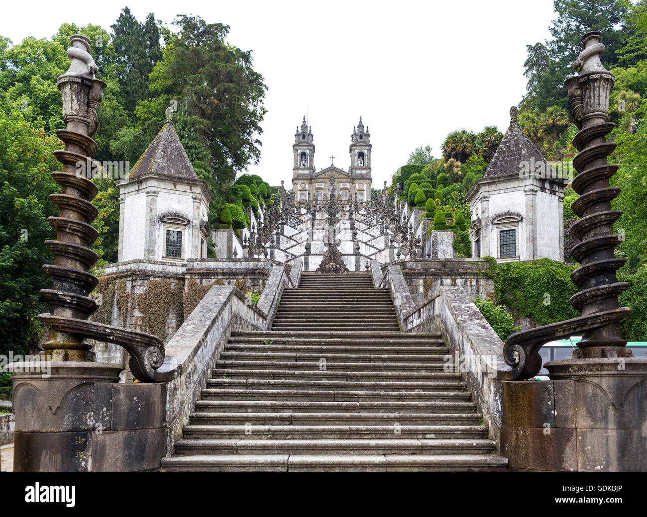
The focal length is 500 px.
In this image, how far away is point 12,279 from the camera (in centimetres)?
1414

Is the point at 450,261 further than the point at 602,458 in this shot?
Yes

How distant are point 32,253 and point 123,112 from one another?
25.5 m

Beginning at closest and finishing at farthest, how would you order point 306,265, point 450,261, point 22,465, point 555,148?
point 22,465 < point 450,261 < point 306,265 < point 555,148

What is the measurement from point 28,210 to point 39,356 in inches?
408

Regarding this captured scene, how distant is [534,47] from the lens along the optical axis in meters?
60.0

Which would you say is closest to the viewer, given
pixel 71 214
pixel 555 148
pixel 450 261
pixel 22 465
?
pixel 22 465

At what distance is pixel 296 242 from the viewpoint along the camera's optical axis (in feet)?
160

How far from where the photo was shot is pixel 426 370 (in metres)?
8.44

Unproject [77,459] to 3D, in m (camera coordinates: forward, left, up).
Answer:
(4.92, 2.44, -1.99)

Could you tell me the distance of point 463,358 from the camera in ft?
26.1

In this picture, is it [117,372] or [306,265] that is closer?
[117,372]

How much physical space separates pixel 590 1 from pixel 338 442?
62.2 metres

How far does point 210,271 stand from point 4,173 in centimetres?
861

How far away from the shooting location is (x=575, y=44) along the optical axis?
5219cm

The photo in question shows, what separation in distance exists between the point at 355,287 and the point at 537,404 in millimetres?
12136

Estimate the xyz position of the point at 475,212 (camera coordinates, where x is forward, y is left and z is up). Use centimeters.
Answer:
(2548, -781, 239)

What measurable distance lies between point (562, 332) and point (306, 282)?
46.9ft

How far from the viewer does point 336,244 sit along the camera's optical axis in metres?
30.5

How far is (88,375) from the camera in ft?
16.6

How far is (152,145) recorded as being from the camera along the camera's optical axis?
2630 centimetres

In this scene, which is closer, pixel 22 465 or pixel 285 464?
pixel 22 465

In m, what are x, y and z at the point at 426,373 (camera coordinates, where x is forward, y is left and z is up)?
(8.13, -1.69, -1.89)
